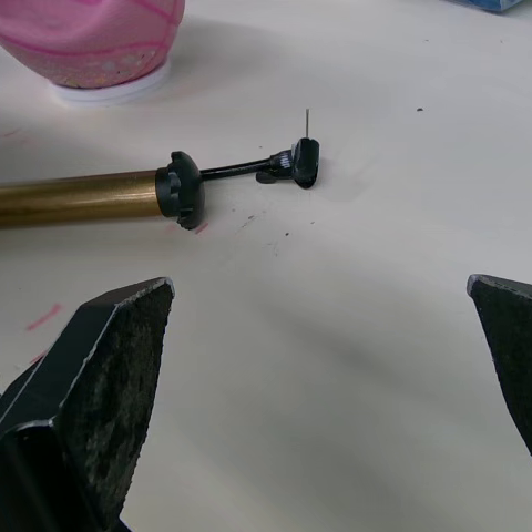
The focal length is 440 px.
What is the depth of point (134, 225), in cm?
27.4
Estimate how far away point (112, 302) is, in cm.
7.6
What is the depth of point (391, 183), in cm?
29.2
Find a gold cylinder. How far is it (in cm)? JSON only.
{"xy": [88, 198], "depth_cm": 25.9}
